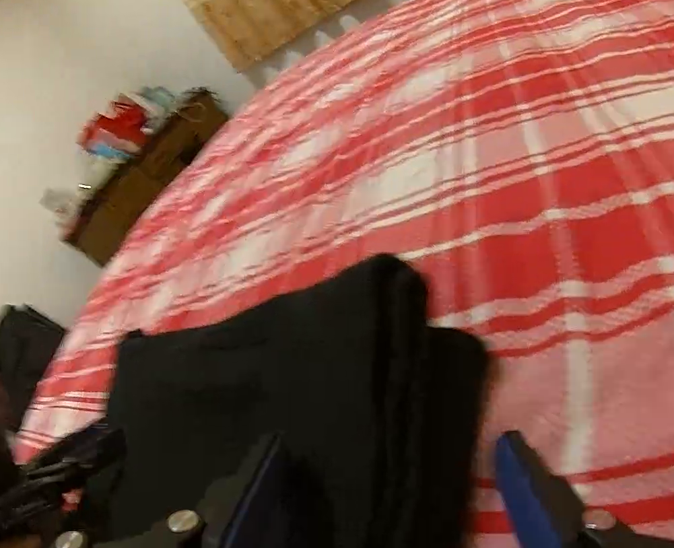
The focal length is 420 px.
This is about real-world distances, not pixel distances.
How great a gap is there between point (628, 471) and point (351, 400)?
0.087m

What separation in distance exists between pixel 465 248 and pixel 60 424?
55.1cm

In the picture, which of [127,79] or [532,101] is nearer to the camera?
[532,101]

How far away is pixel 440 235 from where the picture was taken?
0.196m

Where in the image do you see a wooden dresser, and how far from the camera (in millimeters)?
(143, 190), 1980 millimeters

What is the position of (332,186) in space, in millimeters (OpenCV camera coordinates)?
(-4, -71, 330)

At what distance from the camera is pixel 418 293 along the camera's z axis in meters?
0.145

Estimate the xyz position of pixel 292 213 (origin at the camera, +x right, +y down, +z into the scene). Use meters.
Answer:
(-0.038, -0.052, 0.349)

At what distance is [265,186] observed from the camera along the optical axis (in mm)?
453

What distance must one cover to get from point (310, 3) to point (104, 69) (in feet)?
5.335

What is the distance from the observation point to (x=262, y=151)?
0.596m

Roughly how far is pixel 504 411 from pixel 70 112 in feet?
9.903

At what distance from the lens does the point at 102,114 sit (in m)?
2.166

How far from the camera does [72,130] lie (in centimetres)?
219.4

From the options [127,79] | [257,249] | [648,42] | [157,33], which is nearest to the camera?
[648,42]

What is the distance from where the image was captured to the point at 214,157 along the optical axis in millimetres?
859

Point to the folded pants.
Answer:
[330,452]

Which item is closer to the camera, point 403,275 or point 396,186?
point 403,275

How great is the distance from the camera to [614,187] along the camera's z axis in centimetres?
14.4
